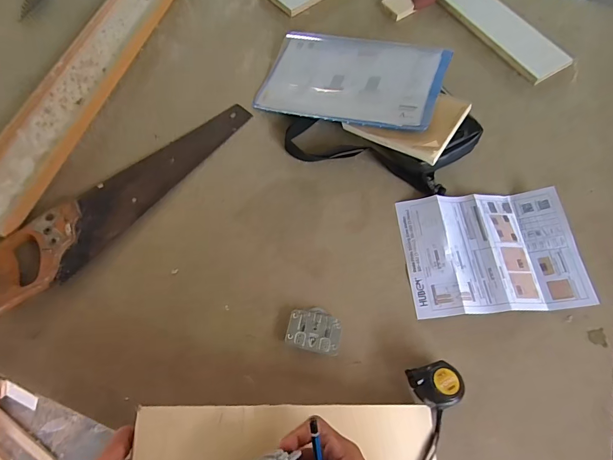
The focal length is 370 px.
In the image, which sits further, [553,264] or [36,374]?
[553,264]

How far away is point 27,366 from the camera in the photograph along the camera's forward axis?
544 mm

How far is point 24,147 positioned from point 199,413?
0.596 metres

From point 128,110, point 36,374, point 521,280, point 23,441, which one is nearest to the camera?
point 36,374

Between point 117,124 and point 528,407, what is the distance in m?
0.835

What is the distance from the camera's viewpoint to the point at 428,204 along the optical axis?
0.660 meters

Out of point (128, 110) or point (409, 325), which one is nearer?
point (409, 325)

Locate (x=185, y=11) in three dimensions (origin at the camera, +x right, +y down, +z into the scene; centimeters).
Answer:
(-27.6, -50.1, 85.9)

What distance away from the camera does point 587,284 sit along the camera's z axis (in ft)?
1.967

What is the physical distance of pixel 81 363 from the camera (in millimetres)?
551

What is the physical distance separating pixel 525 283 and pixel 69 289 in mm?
729

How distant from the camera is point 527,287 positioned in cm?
60.5

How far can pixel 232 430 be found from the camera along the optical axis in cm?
37.7

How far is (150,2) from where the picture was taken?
833 mm

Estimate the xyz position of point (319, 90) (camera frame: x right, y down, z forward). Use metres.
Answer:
(0.026, -0.280, 0.753)

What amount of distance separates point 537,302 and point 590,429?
178 mm

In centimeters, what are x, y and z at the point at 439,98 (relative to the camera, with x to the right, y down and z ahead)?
(24.1, -23.9, 68.1)

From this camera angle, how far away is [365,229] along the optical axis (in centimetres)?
65.1

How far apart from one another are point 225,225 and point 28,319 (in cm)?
32.8

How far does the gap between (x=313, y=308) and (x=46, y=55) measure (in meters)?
0.820

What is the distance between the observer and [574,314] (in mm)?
591

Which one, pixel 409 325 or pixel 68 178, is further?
pixel 68 178

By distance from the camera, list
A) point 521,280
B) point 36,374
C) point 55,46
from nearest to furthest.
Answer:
point 36,374, point 521,280, point 55,46
